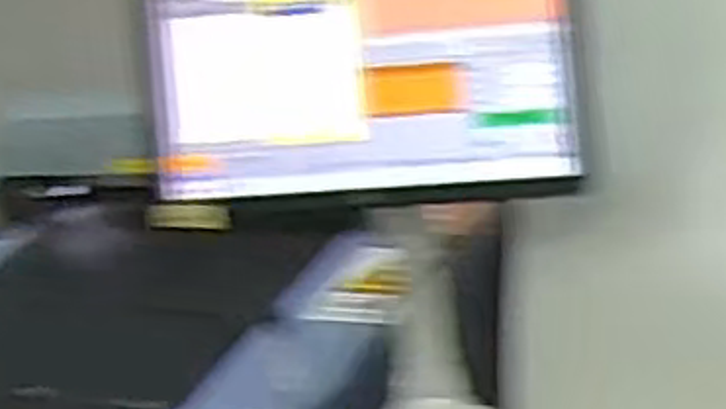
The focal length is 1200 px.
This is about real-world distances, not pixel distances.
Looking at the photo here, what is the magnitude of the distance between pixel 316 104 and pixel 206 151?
0.104 meters

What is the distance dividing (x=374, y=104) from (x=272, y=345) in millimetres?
931

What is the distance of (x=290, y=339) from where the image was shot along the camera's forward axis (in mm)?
1877

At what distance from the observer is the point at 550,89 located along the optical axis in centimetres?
96.2

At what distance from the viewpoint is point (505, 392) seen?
1.098 meters

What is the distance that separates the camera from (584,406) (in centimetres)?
102.8

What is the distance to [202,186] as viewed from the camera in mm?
1046

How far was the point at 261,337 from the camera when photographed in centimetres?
187.2

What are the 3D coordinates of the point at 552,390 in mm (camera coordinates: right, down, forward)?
(165, 161, 1046)

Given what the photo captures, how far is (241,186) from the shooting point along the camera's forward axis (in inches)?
41.31

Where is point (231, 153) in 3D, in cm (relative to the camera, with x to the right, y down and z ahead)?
(-11.0, -4.3, 102.8)

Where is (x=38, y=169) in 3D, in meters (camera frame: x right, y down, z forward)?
(-0.697, -0.079, 2.671)

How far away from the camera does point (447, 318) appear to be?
109.4 cm

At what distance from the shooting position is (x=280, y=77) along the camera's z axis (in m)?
1.005

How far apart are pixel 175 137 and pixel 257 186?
8.2cm

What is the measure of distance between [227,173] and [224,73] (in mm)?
86

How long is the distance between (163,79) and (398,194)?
0.230 m

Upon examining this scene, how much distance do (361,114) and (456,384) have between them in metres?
0.273
